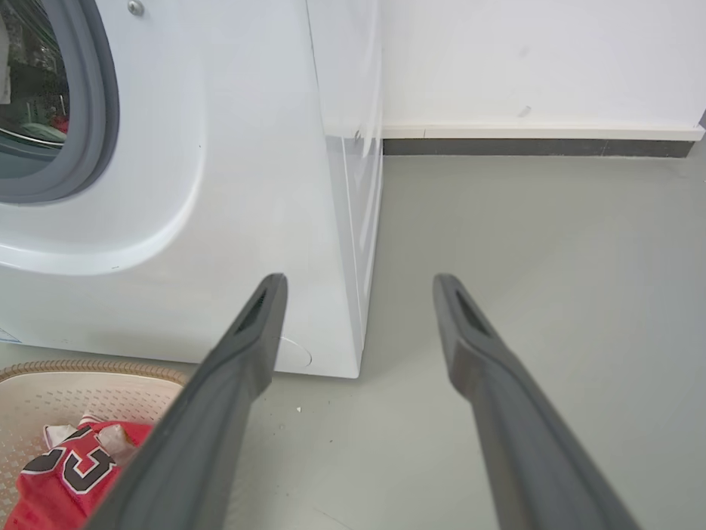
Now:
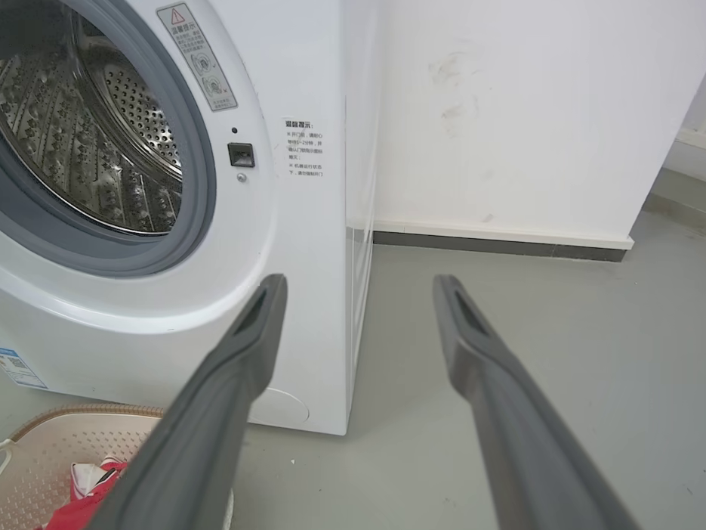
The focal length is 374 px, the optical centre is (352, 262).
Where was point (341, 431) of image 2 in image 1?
[353, 374]
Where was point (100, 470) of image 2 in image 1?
[75, 431]
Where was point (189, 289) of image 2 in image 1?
[124, 211]
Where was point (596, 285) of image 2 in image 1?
[658, 186]
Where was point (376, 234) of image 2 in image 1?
[387, 143]
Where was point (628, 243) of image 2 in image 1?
[698, 133]
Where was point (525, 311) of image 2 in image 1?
[571, 221]
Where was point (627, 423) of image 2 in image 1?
[701, 350]
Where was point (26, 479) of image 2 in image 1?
out of view
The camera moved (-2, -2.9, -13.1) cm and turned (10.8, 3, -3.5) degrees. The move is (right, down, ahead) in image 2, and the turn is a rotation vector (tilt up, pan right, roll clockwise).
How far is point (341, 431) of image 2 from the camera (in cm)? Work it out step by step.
In image 1: (353, 374)
Lens distortion: small
Corrected for the turn = (353, 374) rotated by (-10.8, -3, 3.5) degrees = (323, 456)
Disparity in y = 456 - 431 = 25 px
Pixels from centre = 456 - 262 = 194 px
Depth = (focal length * move down - pixels from centre * move ahead) / disparity = (374 * (-2.9) - 194 * (-13.1)) / 25 = (-1084.6 - (-2541.4)) / 25 = 1456.8 / 25 = 58.3 cm
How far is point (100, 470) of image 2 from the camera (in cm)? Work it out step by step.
In image 1: (75, 431)
Lens distortion: too large to triangulate
Estimated depth ~ 51.6 cm
